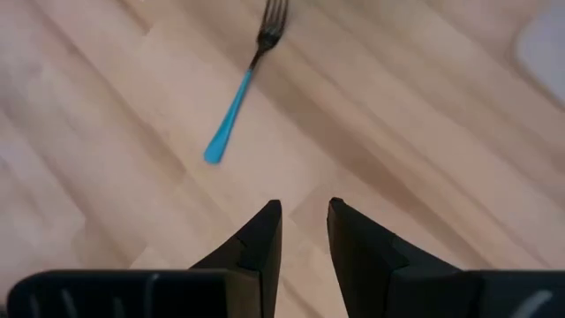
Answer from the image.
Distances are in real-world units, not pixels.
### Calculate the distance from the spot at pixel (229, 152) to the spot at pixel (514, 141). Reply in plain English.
Estimated: 23.5 cm.

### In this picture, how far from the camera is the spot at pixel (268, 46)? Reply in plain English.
Estimated at 26.5 cm.

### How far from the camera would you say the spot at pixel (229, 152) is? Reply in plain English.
The depth is 28.0 cm.

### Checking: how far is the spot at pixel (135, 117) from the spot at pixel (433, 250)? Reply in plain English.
Roughly 31.8 cm.

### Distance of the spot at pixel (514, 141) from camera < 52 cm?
yep

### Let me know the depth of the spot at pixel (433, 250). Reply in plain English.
Somewhere near 23.0 cm.

